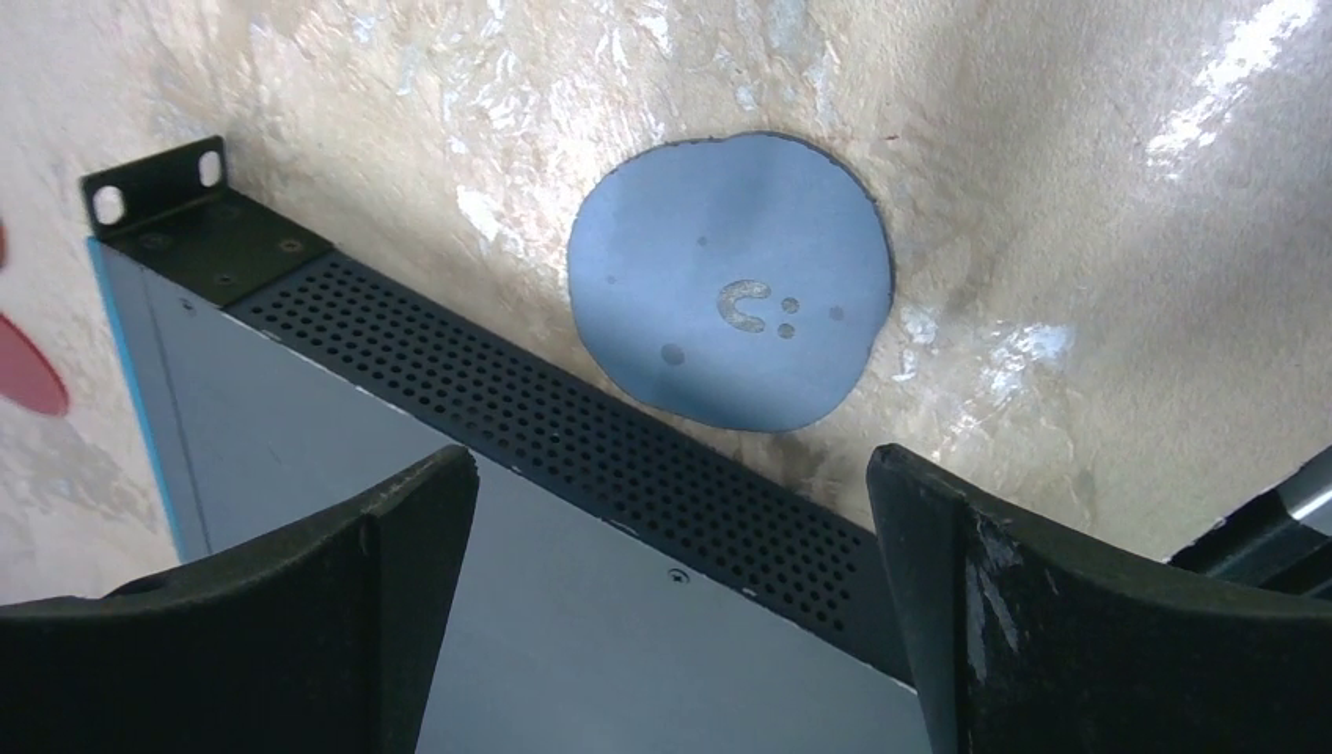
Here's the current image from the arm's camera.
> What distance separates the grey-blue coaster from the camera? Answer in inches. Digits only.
6.6
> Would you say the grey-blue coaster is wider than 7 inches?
no
